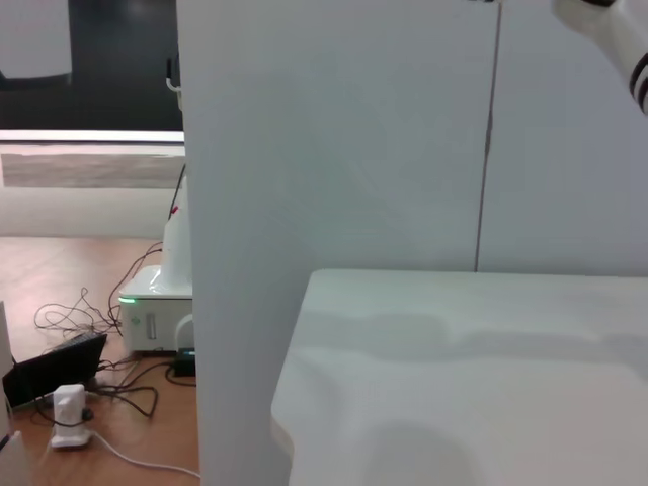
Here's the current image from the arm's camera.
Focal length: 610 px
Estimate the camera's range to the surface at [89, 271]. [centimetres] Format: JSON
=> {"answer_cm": 345.6}
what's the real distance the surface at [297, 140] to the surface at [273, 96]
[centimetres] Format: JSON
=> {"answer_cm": 6.2}
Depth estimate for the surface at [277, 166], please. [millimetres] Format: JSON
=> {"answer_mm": 806}
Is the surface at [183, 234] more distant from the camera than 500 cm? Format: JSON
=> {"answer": false}
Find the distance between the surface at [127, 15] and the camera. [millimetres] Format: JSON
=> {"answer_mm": 5458}
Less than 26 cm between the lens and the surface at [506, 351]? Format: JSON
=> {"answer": false}
